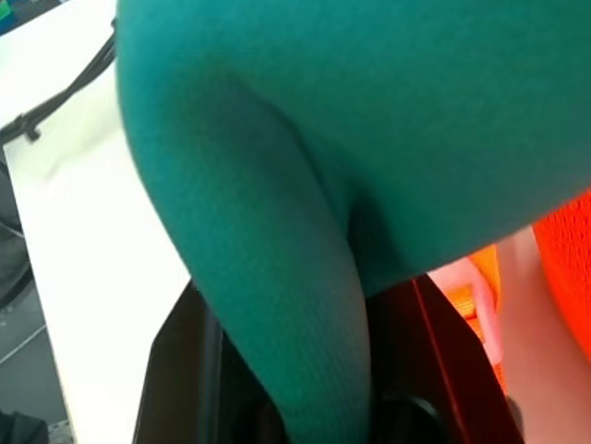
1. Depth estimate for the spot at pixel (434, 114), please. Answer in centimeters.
Maybe 5.4 cm.
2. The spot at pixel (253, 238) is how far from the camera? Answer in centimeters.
5.3 cm.
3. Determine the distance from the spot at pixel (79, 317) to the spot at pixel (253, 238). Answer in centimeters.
About 25.9 cm apart.
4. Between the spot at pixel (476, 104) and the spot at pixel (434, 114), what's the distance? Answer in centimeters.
Roughly 0.4 cm.
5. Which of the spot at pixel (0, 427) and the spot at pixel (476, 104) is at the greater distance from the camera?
Farther: the spot at pixel (0, 427)
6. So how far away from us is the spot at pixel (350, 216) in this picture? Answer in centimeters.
6.3 cm, roughly.
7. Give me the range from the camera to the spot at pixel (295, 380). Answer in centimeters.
Somewhere near 5.8 cm.
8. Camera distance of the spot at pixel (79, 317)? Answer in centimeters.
Depth: 28.6 cm.
